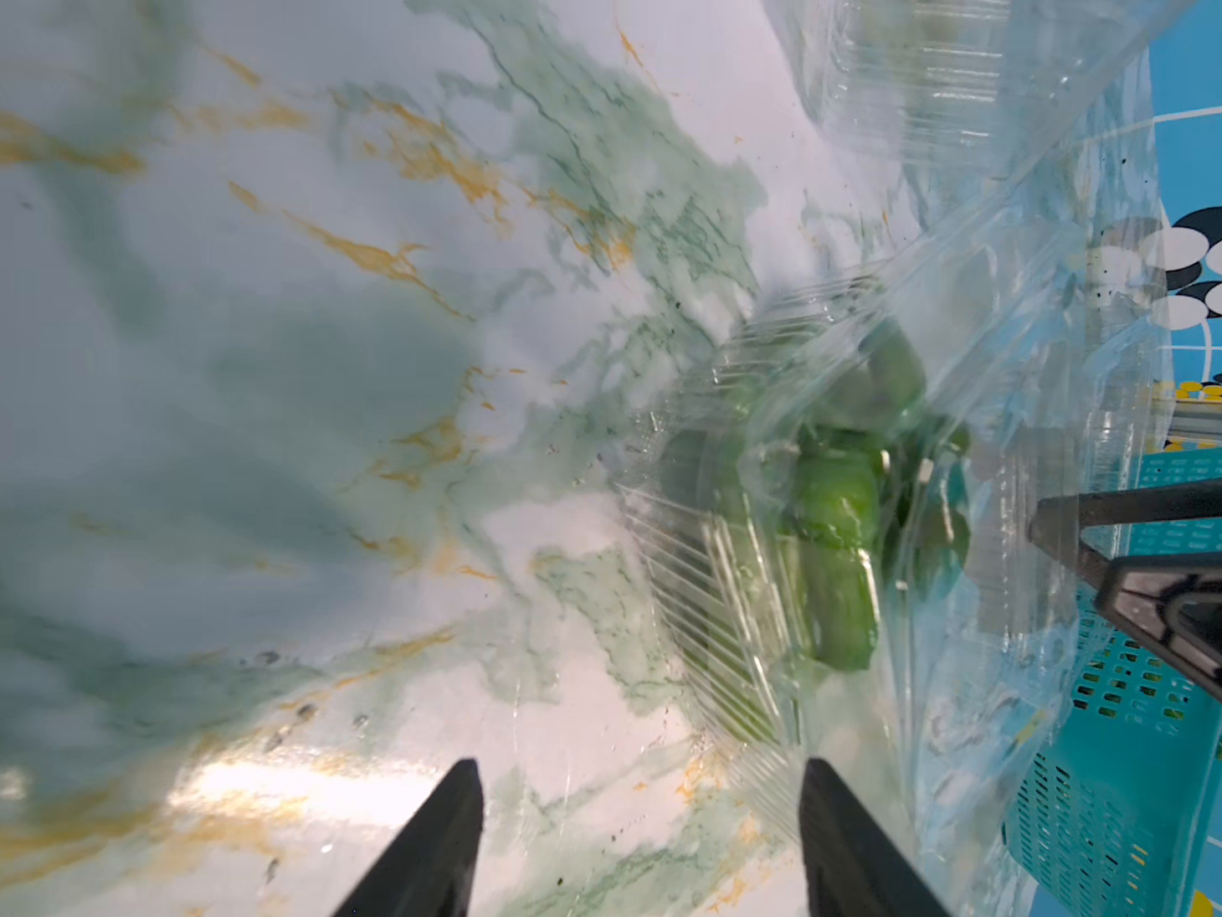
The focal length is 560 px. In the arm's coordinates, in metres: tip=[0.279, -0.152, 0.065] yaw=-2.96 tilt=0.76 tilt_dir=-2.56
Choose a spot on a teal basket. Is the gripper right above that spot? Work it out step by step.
Teal basket: at (1108, 818)
Spot straight below the gripper: (482, 664)
Gap right in the image ≈ 0.342 m
Gap up in the image ≈ -0.184 m
Image right, in the arm's axes = (cos(yaw), sin(yaw)) = (cos(-2.96), sin(-2.96)) = (-0.984, -0.181)
Image up, in the arm's axes = (-sin(yaw), cos(yaw)) = (0.181, -0.984)
Move = gap right * image right + gap up * image up = 0.342 * (-0.984, -0.181) + (-0.184) * (0.181, -0.984) = (-0.370, 0.119) m
Target = tip + move = (0.279, -0.152) + (-0.370, 0.119) = (-0.091, -0.033) m
Distance to move = sqrt((-0.370)^2 + 0.119^2) = 0.389 m
Lined up (within 0.02 m)? 0.389 >= 0.02, so no
